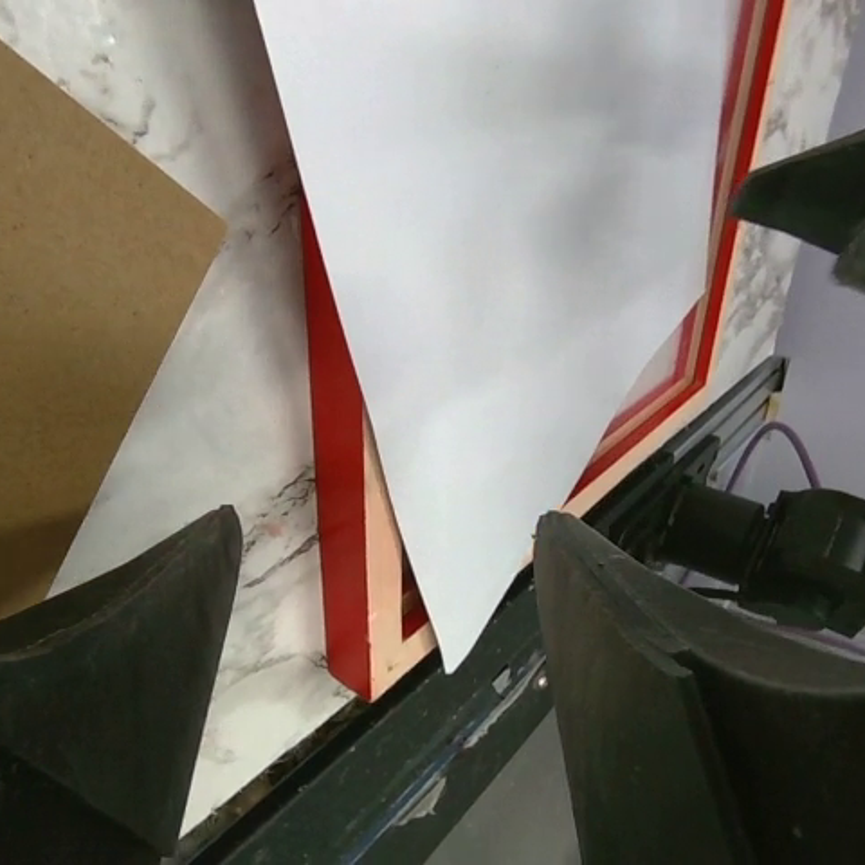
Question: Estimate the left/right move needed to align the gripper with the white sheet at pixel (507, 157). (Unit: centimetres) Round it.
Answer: 3 to the right

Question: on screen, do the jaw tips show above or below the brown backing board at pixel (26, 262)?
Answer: below

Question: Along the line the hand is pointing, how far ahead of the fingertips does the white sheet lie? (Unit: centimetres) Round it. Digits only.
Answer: 13

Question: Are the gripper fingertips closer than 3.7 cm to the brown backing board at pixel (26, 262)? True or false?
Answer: false

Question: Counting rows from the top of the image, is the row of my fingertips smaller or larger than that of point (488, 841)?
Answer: smaller

